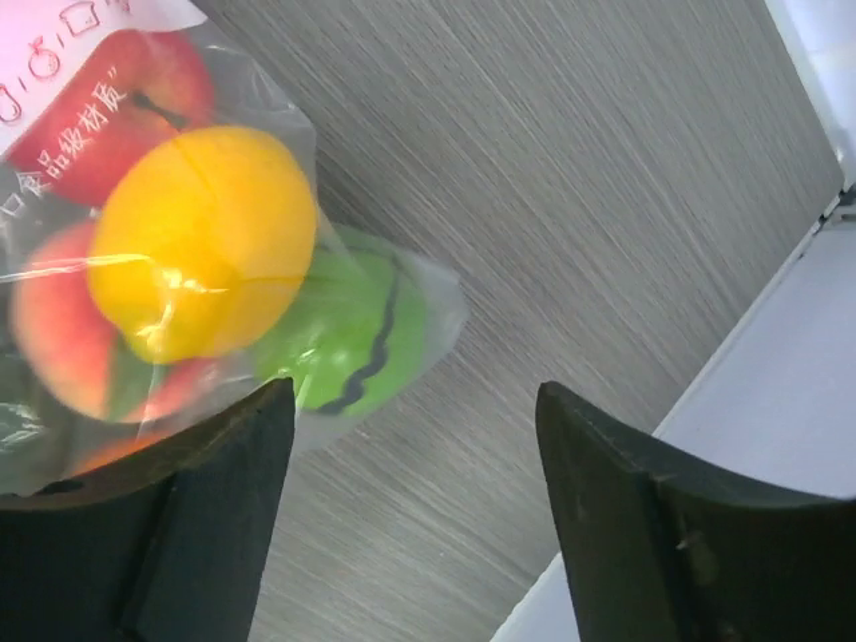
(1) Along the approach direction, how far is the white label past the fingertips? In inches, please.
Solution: roughly 3 inches
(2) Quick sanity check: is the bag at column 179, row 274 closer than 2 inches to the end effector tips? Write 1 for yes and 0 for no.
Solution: 0
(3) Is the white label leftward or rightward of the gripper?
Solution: left
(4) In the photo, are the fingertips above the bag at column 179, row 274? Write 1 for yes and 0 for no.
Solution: 0
